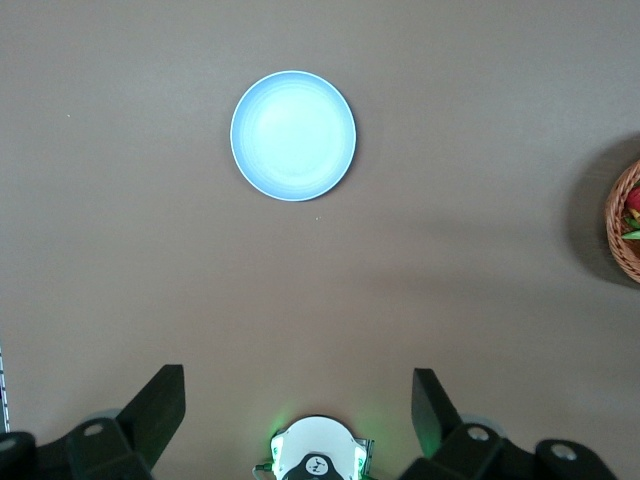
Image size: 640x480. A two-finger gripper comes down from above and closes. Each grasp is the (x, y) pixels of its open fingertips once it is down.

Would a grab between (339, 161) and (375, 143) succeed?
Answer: No

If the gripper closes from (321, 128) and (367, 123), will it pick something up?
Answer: Yes

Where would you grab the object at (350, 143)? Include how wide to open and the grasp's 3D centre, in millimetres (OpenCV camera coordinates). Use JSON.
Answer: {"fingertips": [[323, 133], [365, 120]], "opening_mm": 70, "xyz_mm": [34, -189, 621]}

